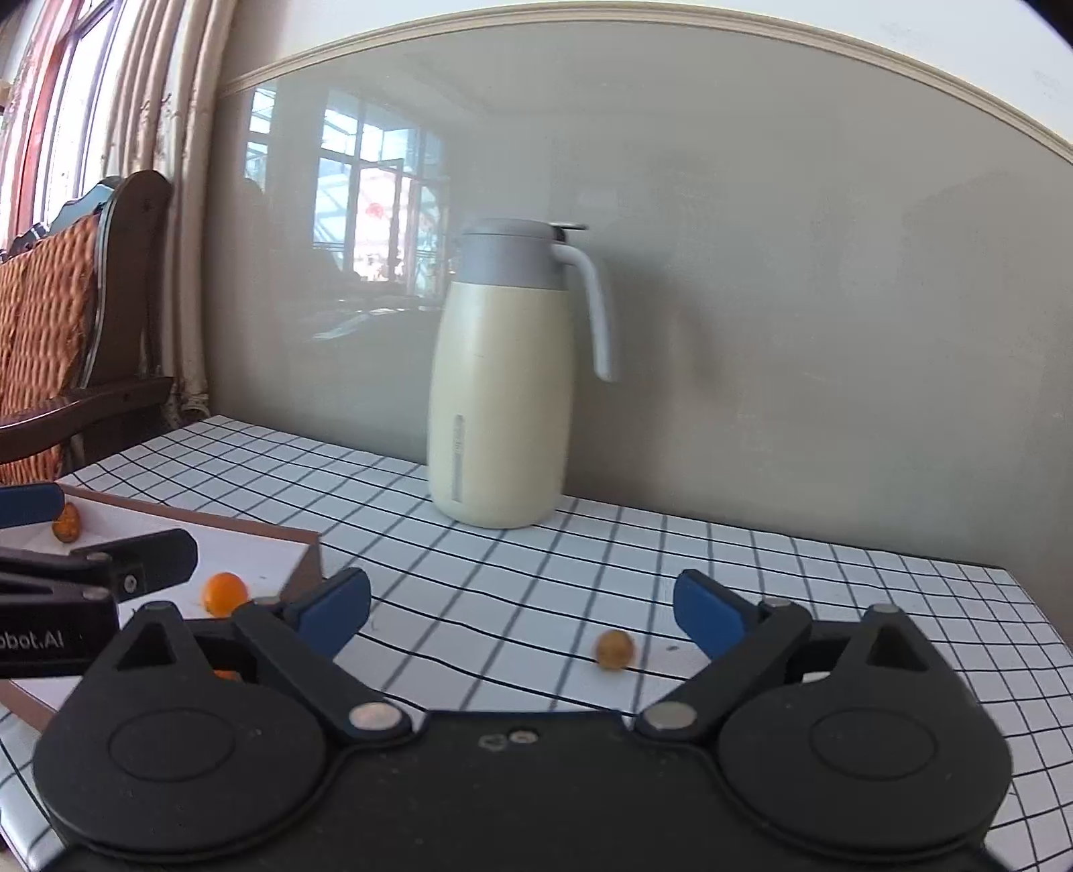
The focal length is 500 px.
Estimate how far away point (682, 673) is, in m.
0.292
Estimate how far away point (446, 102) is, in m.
0.477
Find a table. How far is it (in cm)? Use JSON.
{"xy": [839, 591], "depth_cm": 37.9}
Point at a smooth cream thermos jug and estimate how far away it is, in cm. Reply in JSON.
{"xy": [503, 396], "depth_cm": 41.3}
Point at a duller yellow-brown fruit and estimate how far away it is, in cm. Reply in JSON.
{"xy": [614, 649], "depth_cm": 28.7}
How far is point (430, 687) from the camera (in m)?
0.270
